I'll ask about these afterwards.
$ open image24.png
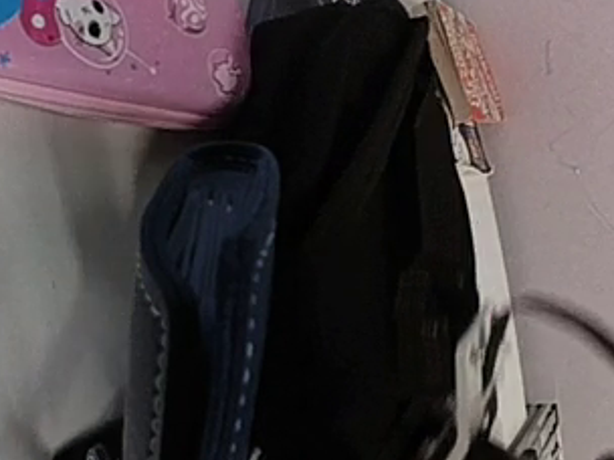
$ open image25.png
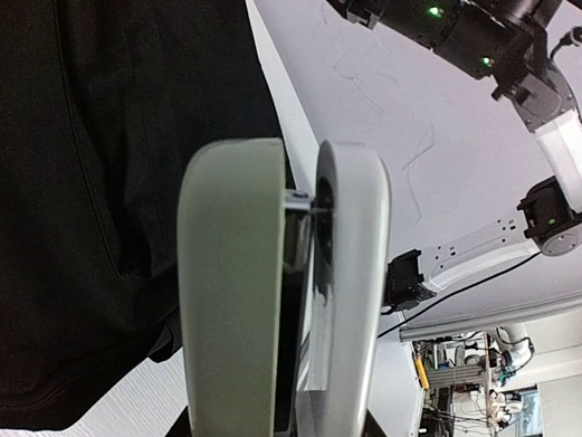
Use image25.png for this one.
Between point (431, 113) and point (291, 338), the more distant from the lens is point (431, 113).
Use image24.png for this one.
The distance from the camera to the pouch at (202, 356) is 8 cm.
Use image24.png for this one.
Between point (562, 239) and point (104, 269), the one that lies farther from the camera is point (562, 239).
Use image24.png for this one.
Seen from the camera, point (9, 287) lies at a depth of 28 cm.
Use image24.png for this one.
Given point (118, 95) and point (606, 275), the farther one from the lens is point (606, 275).
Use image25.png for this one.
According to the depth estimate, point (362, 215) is 6 cm from the camera.
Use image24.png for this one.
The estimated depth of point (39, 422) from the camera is 28 cm.
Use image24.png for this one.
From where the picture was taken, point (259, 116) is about 38 cm away.
